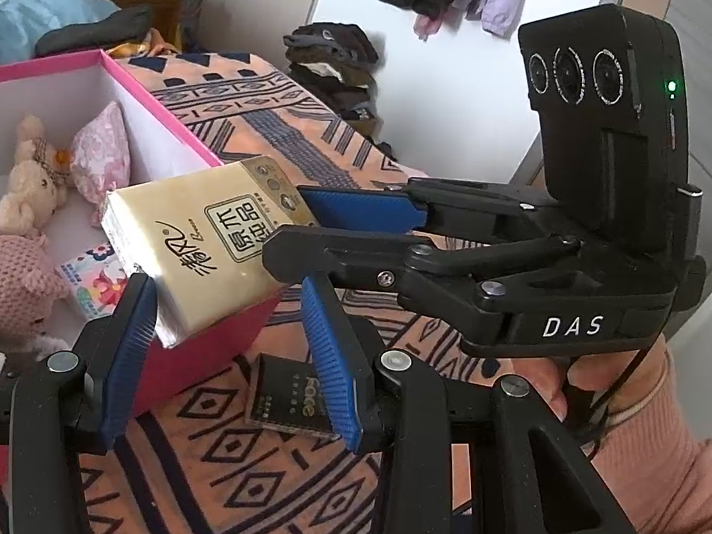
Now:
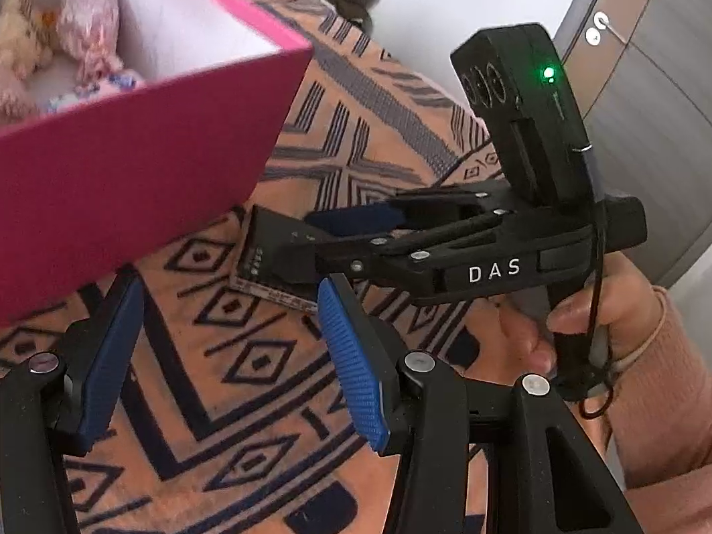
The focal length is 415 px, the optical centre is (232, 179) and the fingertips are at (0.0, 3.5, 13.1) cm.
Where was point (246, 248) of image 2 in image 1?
[257, 396]
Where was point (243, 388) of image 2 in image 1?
[241, 510]
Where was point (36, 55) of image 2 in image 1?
[53, 202]
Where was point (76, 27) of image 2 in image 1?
[89, 174]
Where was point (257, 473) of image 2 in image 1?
out of view
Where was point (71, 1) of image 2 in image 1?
[83, 144]
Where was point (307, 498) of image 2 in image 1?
out of view
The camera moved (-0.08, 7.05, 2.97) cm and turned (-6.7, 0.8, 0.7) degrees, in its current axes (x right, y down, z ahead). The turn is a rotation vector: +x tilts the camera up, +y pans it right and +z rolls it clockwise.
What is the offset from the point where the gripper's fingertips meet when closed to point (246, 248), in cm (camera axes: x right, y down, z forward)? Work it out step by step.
Match in image 1: (257, 396)
Lens distortion: too large to triangulate
Depth by eye ≈ 20.5 cm
Right of the camera = (x − centre x) × depth ÷ focal length = (246 − 232) × 20.5 ÷ 415 = 0.7 cm
Down from the camera = (y − centre y) × depth ÷ focal length = (248 − 179) × 20.5 ÷ 415 = 3.4 cm
From the fingertips = (right, down, depth) − fingertips = (0.7, 3.4, 20.5) − (0.0, 3.5, 13.1) = (0.7, -0.1, 7.4) cm
If I closed now, would that point be between the fingertips? no
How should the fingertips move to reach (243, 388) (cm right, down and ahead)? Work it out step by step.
Match in image 1: (241, 510)
Lens distortion: too large to triangulate
Depth by eye ≈ 16.9 cm
Right of the camera ≈ 0.5 cm
Down from the camera ≈ 9.4 cm
From the fingertips = (right, down, depth) − fingertips = (0.5, 9.4, 16.9) − (0.0, 3.5, 13.1) = (0.5, 5.9, 3.8) cm
If I closed now, would that point be between the fingertips? no
